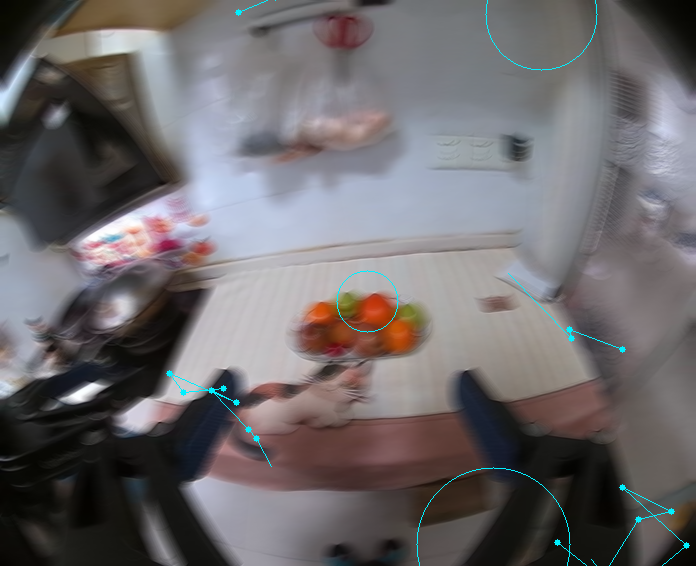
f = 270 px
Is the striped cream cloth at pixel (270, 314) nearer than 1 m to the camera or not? yes
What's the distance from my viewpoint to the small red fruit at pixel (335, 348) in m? 0.519 m
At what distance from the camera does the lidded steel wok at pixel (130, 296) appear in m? 0.533 m
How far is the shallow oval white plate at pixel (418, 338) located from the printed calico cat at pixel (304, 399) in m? 0.251 m
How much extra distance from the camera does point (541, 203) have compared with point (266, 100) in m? 0.174 m
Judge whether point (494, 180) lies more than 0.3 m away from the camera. yes
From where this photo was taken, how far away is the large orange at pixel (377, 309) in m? 0.522 m
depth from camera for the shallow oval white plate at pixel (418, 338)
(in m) 0.516 m
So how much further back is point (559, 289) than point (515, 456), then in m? 0.592 m
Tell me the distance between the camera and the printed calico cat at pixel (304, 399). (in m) 0.481 m
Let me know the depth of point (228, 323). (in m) 0.666 m
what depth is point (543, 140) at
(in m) 0.491 m
